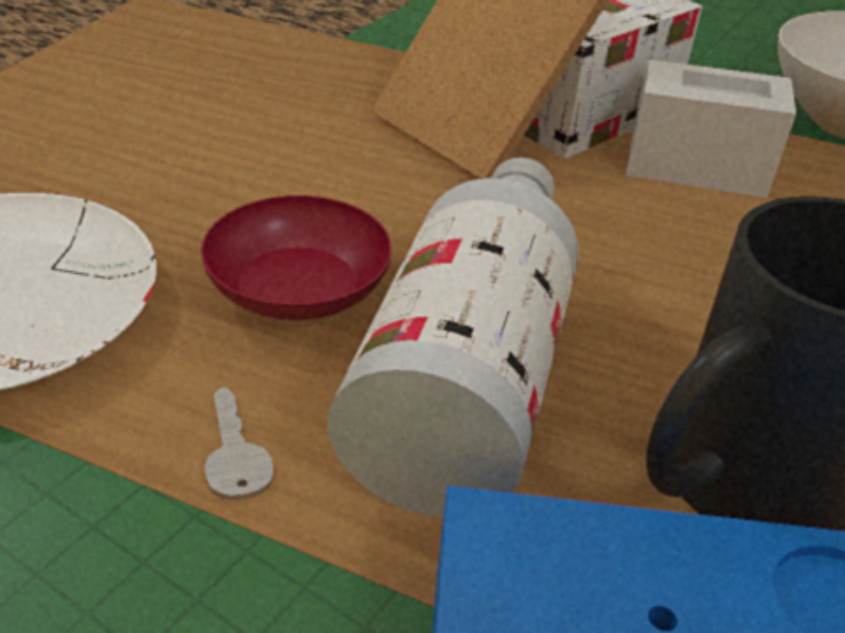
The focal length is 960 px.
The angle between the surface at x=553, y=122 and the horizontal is 90°.
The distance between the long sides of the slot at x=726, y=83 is 2.1 centimeters.
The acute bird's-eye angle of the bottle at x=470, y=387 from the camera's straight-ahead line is 12°.
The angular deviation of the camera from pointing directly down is 51°.
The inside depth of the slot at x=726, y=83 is 0.8 centimeters.
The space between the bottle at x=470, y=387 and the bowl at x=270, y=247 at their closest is 1.2 centimeters.
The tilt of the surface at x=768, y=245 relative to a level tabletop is 90°.
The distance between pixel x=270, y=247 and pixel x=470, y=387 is 18.5 centimeters.
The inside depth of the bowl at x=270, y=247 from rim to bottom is 2.0 centimeters.
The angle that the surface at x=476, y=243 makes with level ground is 4°.
